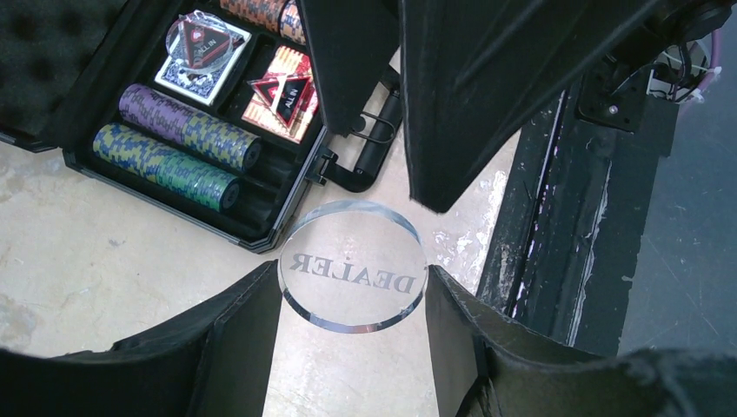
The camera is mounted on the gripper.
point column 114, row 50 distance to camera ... 35 cm
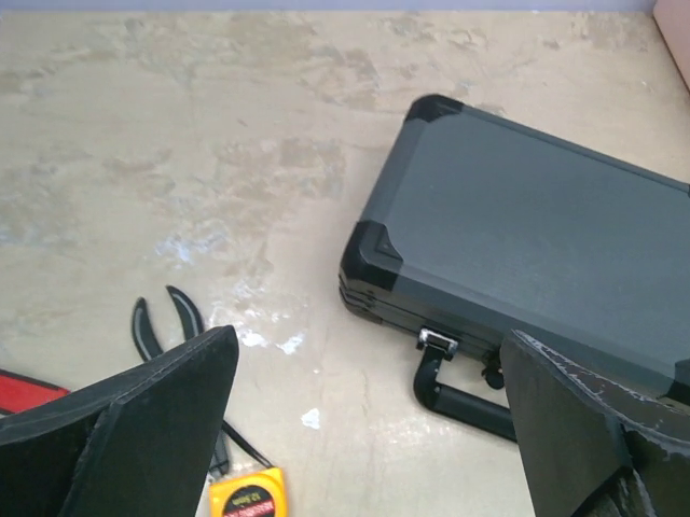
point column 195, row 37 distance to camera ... 60 cm
